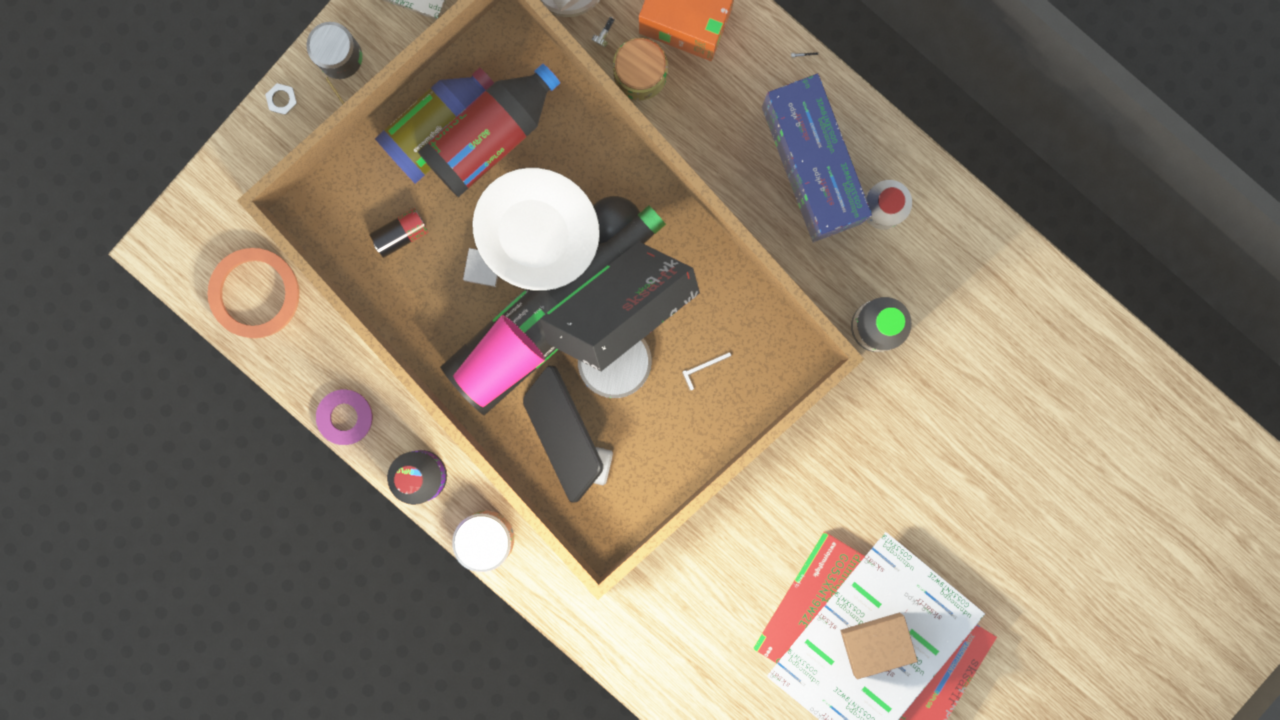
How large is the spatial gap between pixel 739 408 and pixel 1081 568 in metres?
0.439

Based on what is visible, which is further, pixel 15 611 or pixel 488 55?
pixel 15 611

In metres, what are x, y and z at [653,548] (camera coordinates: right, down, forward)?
(0.015, 0.210, 3.809)

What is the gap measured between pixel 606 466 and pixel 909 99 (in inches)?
37.31

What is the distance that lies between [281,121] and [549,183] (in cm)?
33.5

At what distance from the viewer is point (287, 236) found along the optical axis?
388.9 cm

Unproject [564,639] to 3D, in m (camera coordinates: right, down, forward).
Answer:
(-0.088, 0.325, 3.977)

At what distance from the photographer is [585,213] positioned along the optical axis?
389.6 cm

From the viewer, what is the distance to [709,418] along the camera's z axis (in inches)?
156.61

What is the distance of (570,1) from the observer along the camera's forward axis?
3856 millimetres

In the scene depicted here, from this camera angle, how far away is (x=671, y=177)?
3982mm

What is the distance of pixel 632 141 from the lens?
3.982m

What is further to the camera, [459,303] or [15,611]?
[15,611]

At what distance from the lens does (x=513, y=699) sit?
183.21 inches

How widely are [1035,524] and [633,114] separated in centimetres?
67.9

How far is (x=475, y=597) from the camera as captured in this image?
4.655m
